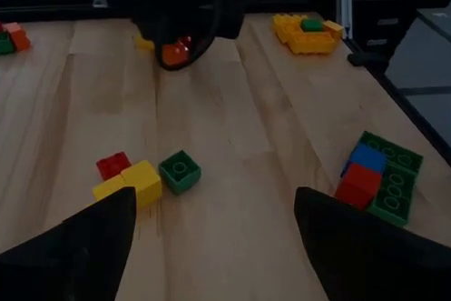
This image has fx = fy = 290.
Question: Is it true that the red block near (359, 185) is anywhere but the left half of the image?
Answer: yes

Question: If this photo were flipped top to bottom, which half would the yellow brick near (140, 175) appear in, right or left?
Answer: left

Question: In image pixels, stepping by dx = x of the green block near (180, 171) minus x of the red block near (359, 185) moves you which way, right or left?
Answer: left

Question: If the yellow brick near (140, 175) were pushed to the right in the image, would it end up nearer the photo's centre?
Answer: yes

